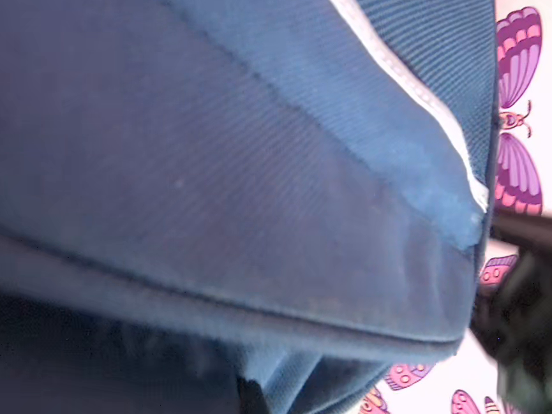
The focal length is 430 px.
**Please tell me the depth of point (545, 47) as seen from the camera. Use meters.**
0.688 meters

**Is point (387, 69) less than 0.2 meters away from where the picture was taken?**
Yes

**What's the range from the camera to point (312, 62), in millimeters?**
73 millimeters

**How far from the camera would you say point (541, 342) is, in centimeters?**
20.8 centimeters

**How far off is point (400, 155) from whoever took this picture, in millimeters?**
109 millimeters

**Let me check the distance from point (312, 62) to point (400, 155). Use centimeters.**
4.4 centimeters

